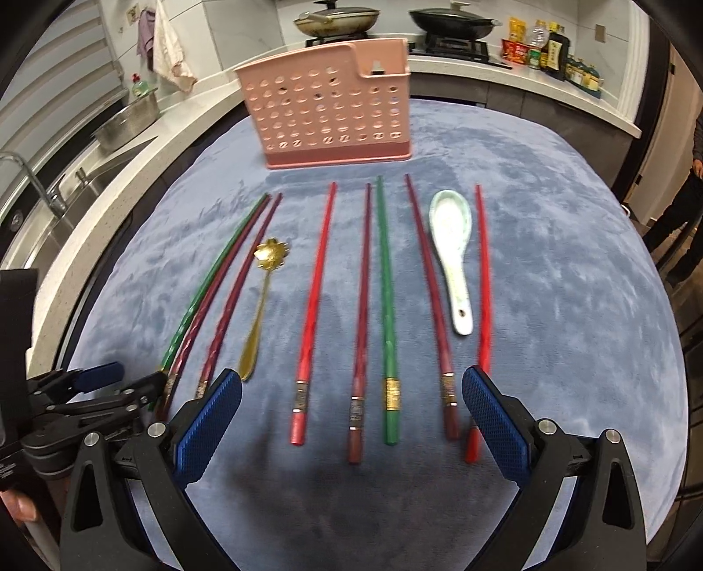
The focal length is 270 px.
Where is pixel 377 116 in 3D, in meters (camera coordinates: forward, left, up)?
(0.244, -0.025, 0.190)

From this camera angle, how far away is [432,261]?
200 mm

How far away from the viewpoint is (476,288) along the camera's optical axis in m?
0.182

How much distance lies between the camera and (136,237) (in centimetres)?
29.5

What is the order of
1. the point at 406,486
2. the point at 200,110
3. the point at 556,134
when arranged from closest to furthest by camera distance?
the point at 406,486, the point at 556,134, the point at 200,110

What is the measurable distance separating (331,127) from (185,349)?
0.862ft

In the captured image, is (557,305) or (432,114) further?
(432,114)

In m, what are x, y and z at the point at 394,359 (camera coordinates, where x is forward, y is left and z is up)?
(0.163, -0.025, -0.039)

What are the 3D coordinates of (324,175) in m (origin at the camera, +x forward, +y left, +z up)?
(0.283, 0.032, 0.134)

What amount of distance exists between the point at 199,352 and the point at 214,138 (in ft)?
1.773

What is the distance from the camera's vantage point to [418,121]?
341 mm

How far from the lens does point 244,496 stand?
0.406 ft

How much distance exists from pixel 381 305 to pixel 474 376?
3.69 inches

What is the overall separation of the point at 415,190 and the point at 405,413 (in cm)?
20.0

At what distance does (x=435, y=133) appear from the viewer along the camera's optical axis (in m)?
0.315

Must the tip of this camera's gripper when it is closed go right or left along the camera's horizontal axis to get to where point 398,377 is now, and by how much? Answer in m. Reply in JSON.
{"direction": "right", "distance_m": 0.026}

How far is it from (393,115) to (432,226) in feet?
0.482

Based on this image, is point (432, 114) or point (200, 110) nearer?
point (432, 114)

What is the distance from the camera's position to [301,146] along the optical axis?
281mm

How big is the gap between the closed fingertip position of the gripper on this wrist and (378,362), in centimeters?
3.9

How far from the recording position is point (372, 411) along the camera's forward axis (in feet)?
0.489

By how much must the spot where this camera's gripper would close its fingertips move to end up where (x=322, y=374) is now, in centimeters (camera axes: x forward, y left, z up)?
(3.6, 2.1, -1.3)

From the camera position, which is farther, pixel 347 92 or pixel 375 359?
pixel 347 92

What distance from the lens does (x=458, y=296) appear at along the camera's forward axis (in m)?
0.171

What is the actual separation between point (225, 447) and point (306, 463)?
5.6 centimetres

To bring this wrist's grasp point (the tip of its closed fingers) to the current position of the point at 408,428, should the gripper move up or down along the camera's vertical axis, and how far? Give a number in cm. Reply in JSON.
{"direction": "down", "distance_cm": 4.0}

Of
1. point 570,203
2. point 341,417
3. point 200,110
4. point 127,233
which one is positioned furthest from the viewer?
point 200,110
